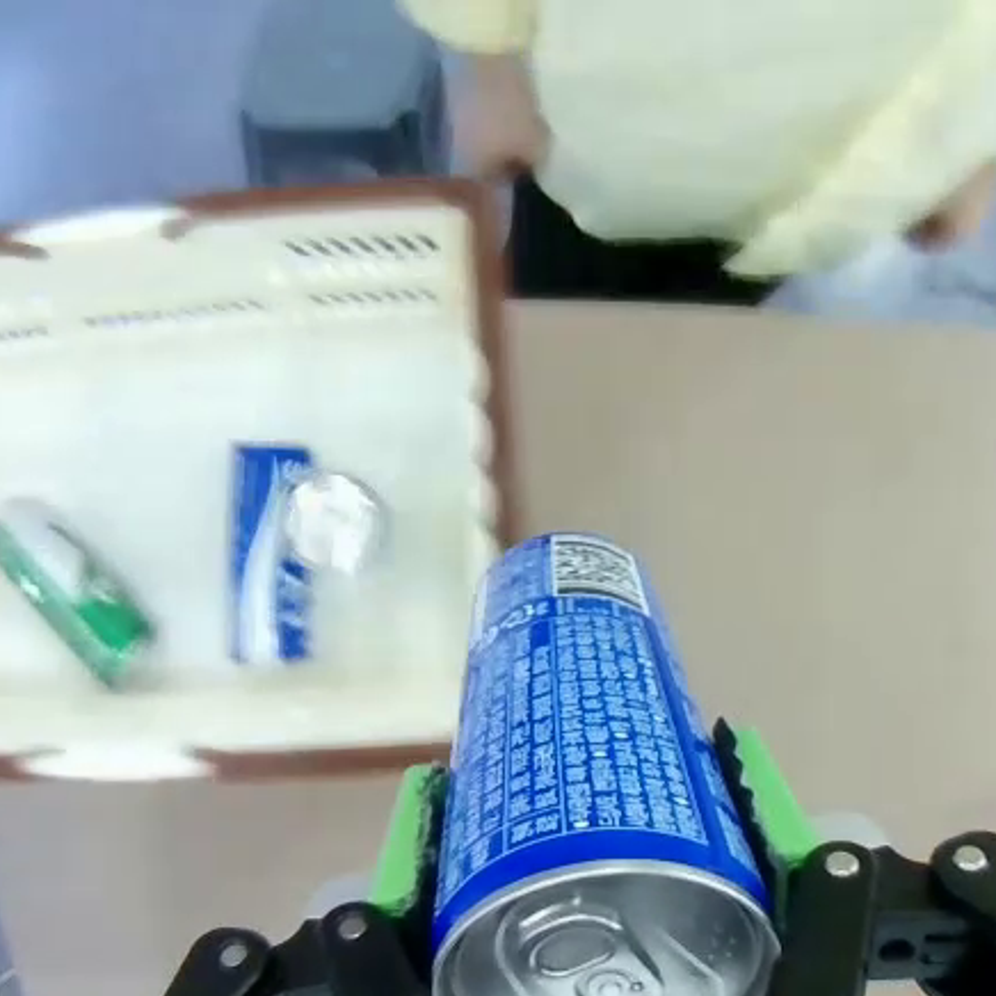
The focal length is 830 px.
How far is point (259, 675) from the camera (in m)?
0.51
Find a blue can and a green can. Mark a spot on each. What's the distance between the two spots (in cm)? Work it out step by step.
Blue can: pixel (588, 777), depth ≈ 11.6 cm
Green can: pixel (67, 601), depth ≈ 43.2 cm
Difference across the image ≈ 33.2 cm
Depth difference = 43.2 - 11.6 = 31.6 cm
Total distance = sqrt(difference across the image^2 + depth difference^2) = sqrt(33.2^2 + 31.6^2) = 45.8 cm
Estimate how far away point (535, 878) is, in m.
0.10
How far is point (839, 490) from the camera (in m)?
0.60
